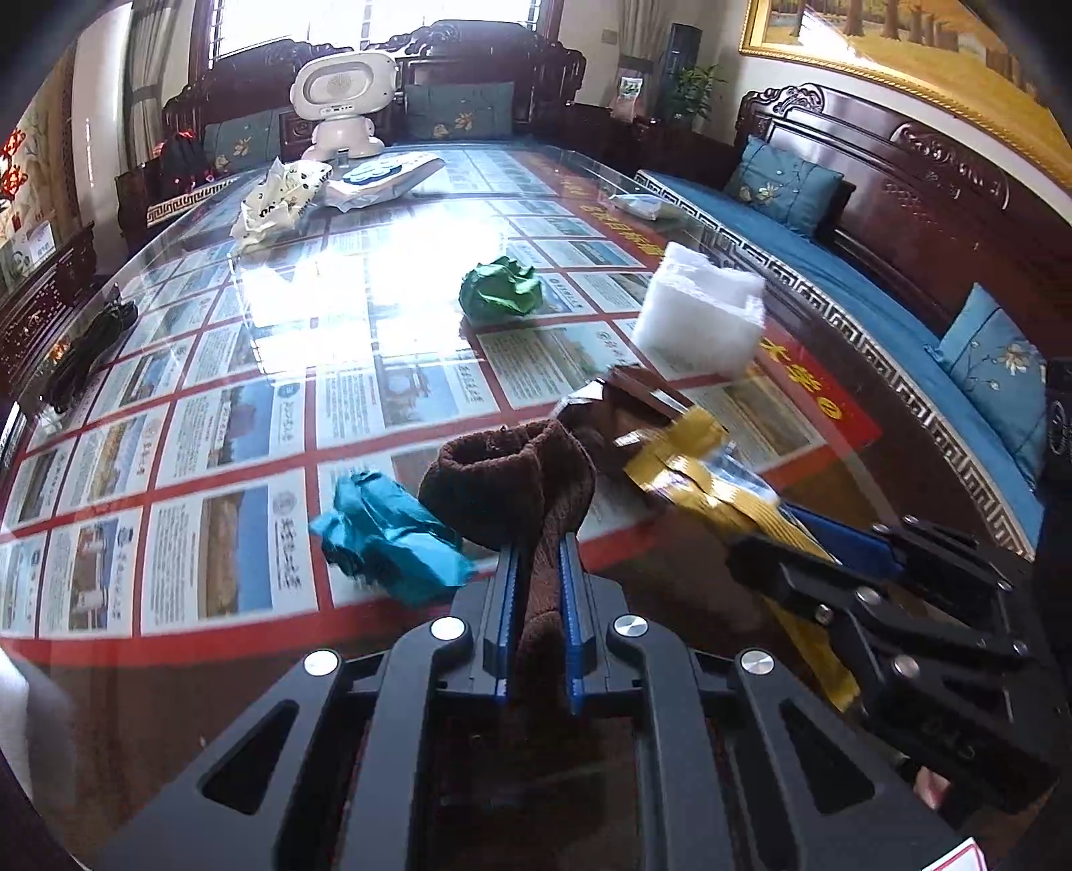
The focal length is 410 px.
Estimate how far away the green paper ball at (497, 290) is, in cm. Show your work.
Physical size ≈ 5.7 cm
Opposite edges: (457, 298), (543, 283)
Size in the image = √((543 − 457)² + (298 − 283)²) = 87 px
Depth = focal length × physical size / size in the image = 410 × 5.7 / 87 = 26.9 cm
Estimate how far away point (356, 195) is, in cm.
38.8
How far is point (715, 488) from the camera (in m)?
0.13
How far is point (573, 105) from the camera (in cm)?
119.1
